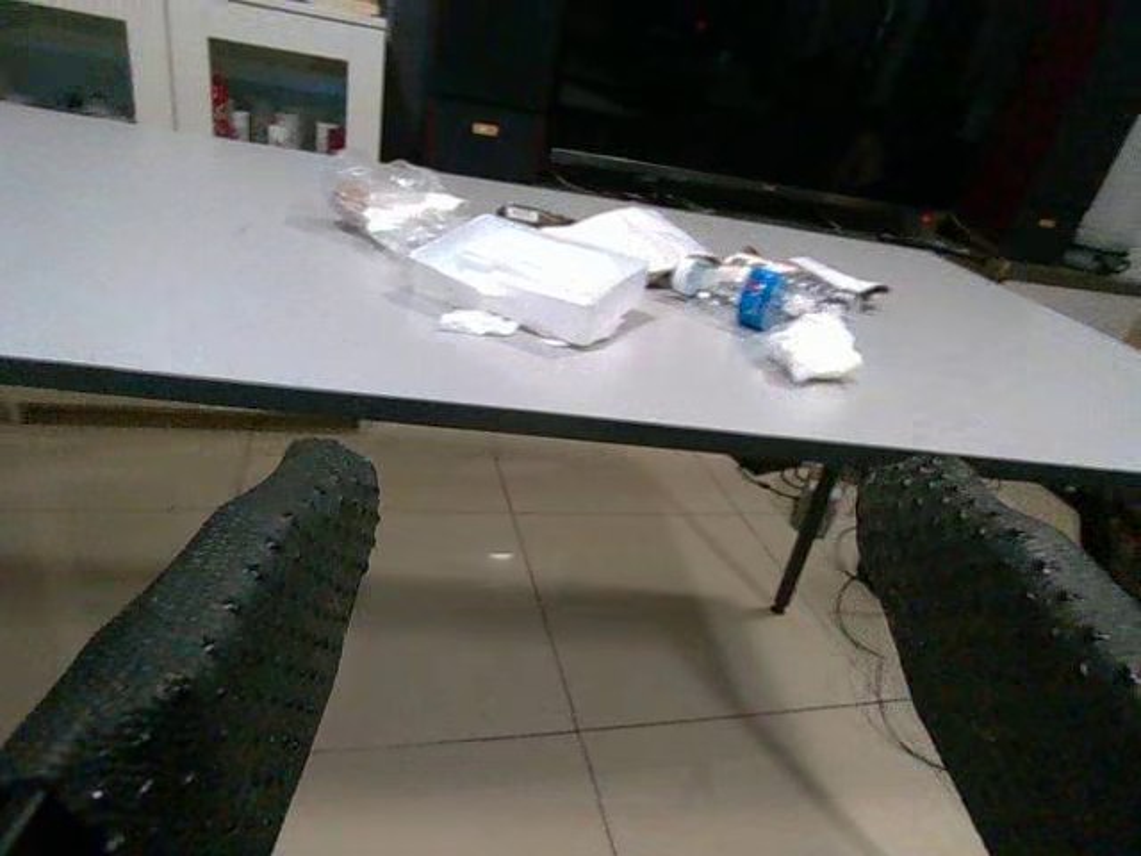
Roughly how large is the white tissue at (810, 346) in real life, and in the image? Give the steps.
Real size ~ 4.7 cm
Edge pixels: (797, 319), (826, 378)
Size in the image = sqrt((826 - 797)**2 + (378 - 319)**2) = 66 px
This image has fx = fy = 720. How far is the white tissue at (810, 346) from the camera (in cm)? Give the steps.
Distance = focal length * real size / size in the image = 720 * 4.7 / 66 = 51.3 cm
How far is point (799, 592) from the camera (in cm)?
138.2
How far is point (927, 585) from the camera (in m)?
0.084
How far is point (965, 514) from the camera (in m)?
0.079
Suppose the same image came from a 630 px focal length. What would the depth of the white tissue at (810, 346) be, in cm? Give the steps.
Distance = focal length * real size / size in the image = 630 * 4.7 / 66 = 44.9 cm
